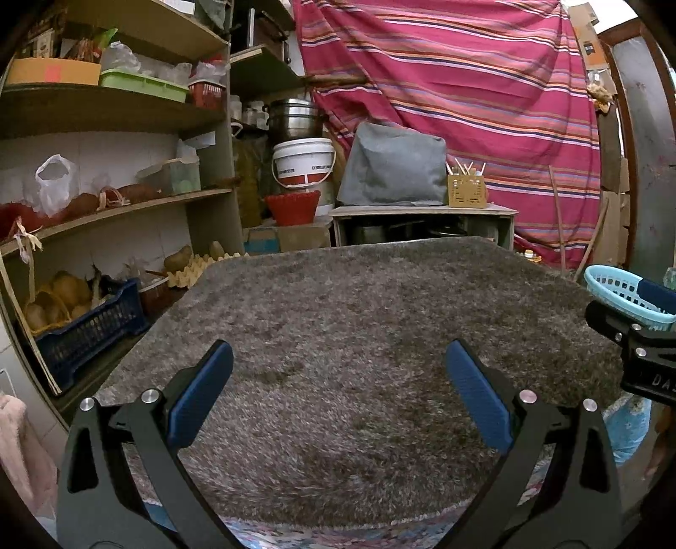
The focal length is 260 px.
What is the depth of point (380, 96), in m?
1.136
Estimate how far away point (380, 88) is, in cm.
111.5
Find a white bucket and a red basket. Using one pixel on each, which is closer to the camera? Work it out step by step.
White bucket: pixel (302, 163), depth ≈ 110.6 cm
Red basket: pixel (291, 207), depth ≈ 97.9 cm
Comparison: 97.9 < 110.6
Closer to the camera: red basket
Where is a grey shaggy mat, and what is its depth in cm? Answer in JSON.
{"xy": [358, 320], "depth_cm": 33.1}
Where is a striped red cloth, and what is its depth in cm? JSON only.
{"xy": [464, 84], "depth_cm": 100.7}
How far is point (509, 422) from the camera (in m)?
0.054
